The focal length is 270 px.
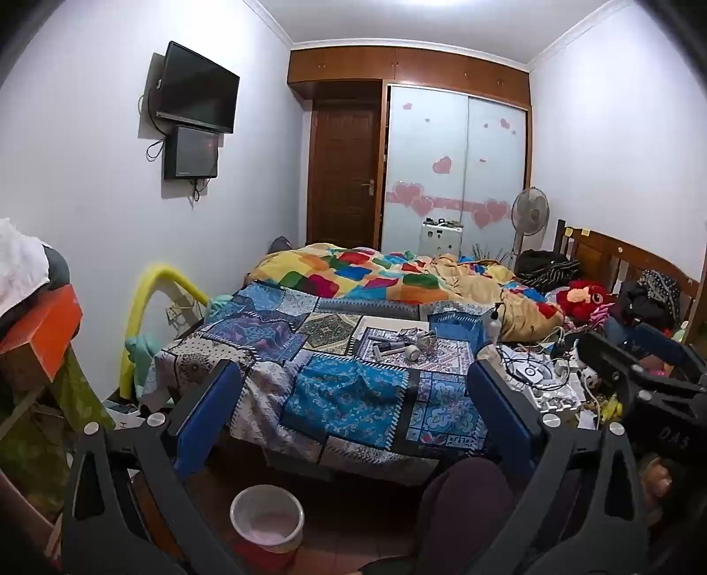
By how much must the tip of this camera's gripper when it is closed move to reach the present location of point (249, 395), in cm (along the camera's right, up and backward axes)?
(-23.6, -21.5, -41.9)

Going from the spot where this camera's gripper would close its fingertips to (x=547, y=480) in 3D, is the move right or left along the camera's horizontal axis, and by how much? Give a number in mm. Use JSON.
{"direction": "right", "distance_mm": 54}

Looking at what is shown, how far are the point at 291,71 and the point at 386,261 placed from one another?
2.35m

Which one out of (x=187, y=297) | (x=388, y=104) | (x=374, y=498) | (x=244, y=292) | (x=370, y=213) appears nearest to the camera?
(x=374, y=498)

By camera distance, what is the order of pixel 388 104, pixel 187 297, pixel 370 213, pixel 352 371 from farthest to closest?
pixel 370 213 → pixel 388 104 → pixel 187 297 → pixel 352 371

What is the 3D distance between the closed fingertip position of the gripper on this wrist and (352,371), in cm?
53.3

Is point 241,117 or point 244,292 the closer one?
point 244,292

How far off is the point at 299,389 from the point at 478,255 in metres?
2.47

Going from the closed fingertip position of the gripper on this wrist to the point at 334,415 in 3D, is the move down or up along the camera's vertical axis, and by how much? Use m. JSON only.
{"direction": "down", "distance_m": 0.256}

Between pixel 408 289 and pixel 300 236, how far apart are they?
263.4cm

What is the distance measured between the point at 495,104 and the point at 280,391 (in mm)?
3028

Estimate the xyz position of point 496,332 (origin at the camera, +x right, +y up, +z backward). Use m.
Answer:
(0.503, -0.167, -0.852)

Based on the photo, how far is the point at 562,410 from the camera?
51.0 centimetres

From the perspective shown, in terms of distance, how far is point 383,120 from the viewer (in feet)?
7.39

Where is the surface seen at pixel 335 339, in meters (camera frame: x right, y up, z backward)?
(-0.055, -0.156, -0.779)

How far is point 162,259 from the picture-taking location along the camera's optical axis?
1178 mm

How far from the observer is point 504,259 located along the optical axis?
244.1 cm

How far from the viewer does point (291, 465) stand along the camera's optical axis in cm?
75.5

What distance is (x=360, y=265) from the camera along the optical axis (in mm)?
1373

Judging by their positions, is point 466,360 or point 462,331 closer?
point 466,360

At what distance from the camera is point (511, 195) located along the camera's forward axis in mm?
2340

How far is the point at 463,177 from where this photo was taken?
2.36m

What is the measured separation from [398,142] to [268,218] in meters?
1.45

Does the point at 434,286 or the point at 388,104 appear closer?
the point at 434,286

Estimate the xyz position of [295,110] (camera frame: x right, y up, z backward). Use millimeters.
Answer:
(-669, 2011, -2607)

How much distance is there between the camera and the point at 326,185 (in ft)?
10.38

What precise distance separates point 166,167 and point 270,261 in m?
0.78
